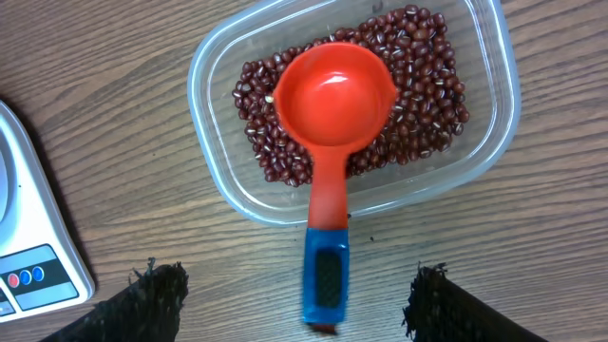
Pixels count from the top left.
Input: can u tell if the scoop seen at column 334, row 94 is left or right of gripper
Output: right
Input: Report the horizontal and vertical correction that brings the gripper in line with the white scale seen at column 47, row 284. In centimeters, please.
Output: 22.5 cm to the left; 13.3 cm down
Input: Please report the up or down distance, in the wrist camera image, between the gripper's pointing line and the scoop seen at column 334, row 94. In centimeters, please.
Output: 3.8 cm up
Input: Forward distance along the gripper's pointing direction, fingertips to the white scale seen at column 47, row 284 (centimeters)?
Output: 13.0 cm
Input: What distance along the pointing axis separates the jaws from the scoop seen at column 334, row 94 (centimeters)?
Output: 9.9 cm
